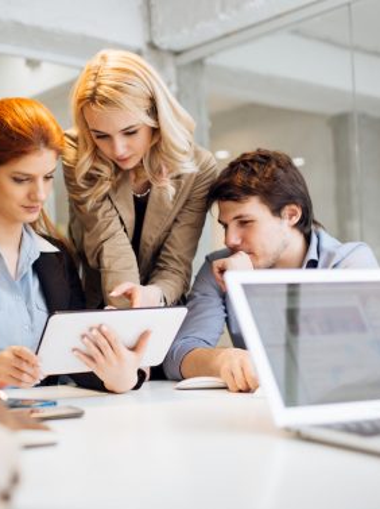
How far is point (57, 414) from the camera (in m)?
1.300
